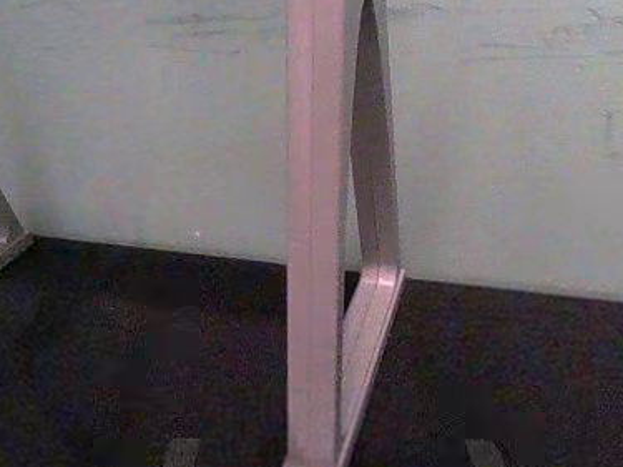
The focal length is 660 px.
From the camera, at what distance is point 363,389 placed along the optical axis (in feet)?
1.065

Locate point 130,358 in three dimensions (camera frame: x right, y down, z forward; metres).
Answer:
(-0.104, 0.072, 0.371)

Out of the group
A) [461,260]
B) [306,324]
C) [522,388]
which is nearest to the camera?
[306,324]

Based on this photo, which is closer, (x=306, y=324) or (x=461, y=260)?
(x=306, y=324)

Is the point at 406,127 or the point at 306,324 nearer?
the point at 306,324

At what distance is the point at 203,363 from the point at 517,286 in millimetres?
197

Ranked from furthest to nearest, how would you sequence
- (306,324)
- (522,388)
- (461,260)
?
(461,260)
(522,388)
(306,324)

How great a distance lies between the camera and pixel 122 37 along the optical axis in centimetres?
40.7

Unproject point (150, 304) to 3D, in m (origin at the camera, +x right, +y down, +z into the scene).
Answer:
(-0.103, 0.046, 0.415)

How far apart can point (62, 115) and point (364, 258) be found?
0.231 metres

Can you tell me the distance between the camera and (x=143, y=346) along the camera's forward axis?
14.92 inches

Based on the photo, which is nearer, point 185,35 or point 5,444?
point 5,444

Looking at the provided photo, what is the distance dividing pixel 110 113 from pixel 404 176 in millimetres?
200

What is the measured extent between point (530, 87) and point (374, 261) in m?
0.129

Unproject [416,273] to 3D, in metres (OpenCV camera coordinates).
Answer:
(0.067, 0.026, 0.421)

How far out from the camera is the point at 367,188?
0.353m

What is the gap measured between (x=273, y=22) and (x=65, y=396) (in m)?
0.238

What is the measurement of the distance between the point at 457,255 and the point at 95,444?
23.5cm

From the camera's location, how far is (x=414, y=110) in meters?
0.372

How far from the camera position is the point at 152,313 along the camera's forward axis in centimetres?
40.6

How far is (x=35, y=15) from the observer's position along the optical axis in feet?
1.370

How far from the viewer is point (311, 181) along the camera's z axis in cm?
24.5

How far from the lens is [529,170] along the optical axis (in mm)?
371
